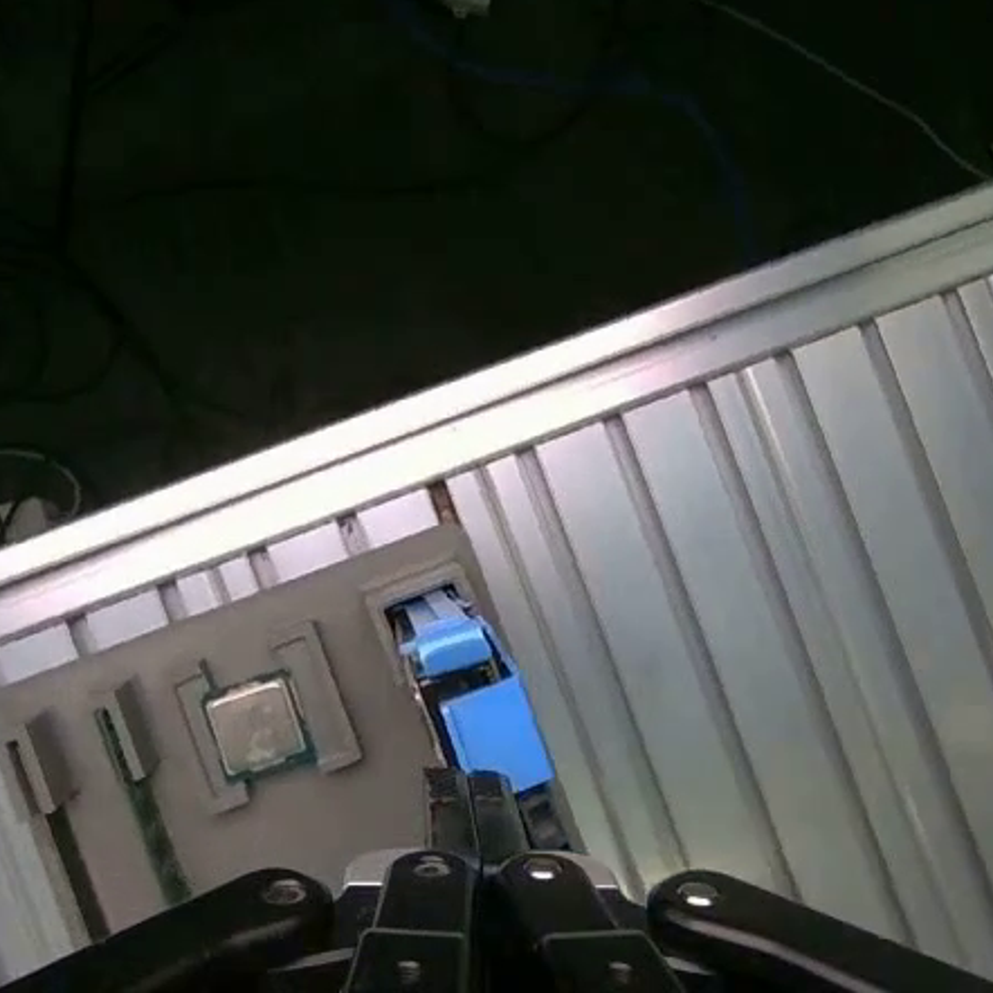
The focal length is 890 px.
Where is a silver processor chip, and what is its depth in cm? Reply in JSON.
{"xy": [254, 717], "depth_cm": 34.7}
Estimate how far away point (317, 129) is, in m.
1.205
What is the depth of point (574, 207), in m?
1.222
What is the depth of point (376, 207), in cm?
120.9
